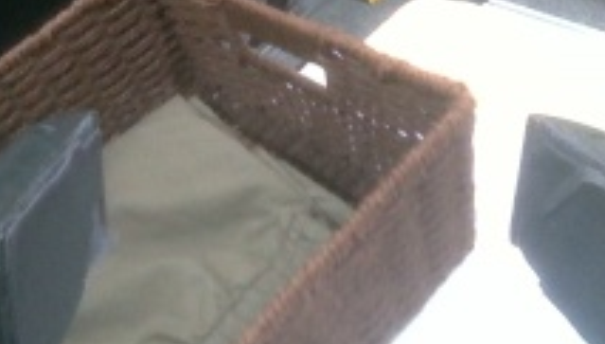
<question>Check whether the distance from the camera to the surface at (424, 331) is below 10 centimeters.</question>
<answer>Nope.</answer>
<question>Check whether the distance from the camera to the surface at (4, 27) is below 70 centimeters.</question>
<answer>Nope.</answer>
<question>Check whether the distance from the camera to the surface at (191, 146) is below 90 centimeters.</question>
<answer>Yep.</answer>
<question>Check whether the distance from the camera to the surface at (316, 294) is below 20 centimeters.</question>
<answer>Nope.</answer>
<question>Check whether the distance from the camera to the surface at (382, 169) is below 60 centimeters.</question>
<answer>Yep.</answer>
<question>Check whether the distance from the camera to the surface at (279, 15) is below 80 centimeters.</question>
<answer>Yep.</answer>
